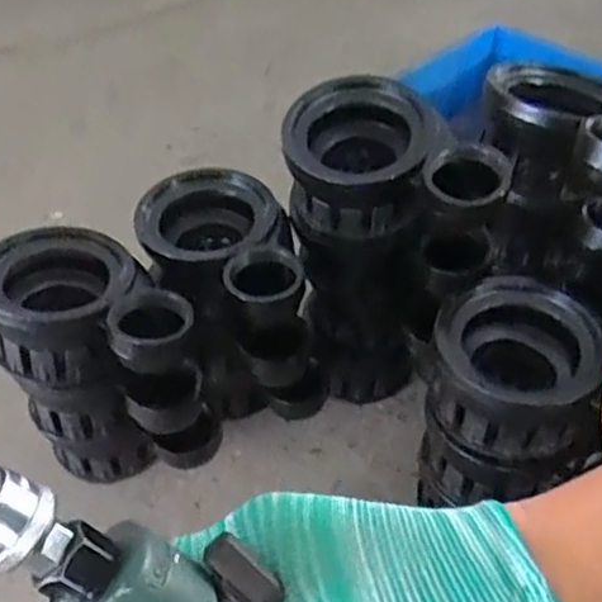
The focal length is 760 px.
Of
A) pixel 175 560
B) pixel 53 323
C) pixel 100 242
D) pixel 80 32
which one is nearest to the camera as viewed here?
pixel 175 560

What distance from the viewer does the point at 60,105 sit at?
1949mm

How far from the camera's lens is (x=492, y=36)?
114.8 centimetres

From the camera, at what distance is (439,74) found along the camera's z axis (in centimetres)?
121.9

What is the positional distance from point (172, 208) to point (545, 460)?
455mm

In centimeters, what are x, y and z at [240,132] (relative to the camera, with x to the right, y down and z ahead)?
(-9.5, -26.3, 119.0)

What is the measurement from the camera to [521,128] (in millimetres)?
733

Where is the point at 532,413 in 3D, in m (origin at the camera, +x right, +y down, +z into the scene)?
(0.189, 0.092, 0.617)

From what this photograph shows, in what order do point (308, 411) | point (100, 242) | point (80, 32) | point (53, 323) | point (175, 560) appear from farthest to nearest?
point (80, 32)
point (308, 411)
point (100, 242)
point (53, 323)
point (175, 560)

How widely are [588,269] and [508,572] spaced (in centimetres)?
55.7

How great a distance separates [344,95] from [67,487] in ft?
1.686

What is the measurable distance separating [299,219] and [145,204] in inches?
6.11

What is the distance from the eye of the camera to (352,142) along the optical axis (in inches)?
31.05

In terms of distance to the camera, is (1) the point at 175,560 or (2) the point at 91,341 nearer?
(1) the point at 175,560

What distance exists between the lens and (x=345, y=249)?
2.445ft

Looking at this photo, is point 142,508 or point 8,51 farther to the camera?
point 8,51

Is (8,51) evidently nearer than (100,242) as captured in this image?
No

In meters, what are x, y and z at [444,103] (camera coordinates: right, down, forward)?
(0.232, -0.320, 1.240)

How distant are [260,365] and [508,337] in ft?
0.764

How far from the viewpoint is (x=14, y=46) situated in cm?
186.0

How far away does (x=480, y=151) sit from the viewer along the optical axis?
2.215ft

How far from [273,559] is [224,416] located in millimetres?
664

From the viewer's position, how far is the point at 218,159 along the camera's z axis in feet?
4.001
